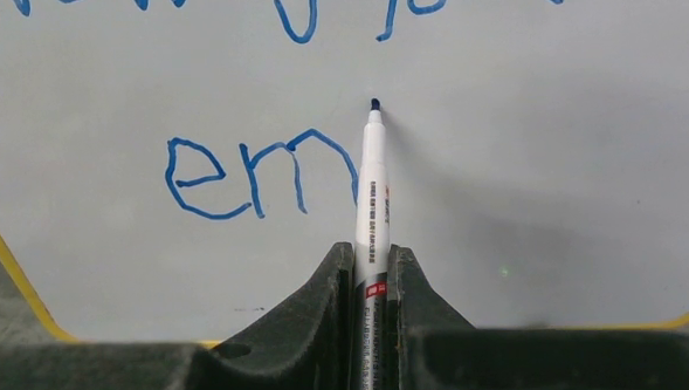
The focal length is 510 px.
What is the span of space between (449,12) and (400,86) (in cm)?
3.2

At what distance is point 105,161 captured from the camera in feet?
0.69

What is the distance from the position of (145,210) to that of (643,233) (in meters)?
0.23

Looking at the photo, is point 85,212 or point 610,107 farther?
point 85,212

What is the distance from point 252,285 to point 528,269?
0.441ft

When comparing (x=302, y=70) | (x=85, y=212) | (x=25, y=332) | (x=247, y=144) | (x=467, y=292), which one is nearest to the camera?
(x=302, y=70)

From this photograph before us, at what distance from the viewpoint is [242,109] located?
196mm

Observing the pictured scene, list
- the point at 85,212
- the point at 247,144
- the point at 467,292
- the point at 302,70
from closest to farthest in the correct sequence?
the point at 302,70
the point at 247,144
the point at 85,212
the point at 467,292

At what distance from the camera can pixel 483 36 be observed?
0.17 meters

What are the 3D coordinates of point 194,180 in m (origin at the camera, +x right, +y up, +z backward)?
(-0.061, 0.006, -0.216)

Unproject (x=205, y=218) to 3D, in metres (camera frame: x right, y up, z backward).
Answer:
(-0.060, -0.010, -0.228)

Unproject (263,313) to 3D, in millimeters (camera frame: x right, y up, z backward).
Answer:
(-40, -60, -263)

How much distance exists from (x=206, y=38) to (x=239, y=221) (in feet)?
0.27

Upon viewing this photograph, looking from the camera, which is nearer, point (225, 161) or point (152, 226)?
point (225, 161)

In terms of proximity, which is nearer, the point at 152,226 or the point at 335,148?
the point at 335,148

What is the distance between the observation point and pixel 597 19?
166 millimetres

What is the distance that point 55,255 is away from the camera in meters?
0.24

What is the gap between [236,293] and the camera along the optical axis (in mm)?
255

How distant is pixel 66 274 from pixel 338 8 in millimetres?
181

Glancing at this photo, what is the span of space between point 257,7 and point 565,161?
0.13 metres

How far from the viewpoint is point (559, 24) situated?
16.8 cm

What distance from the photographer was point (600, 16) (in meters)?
0.17

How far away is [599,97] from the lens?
18.4cm
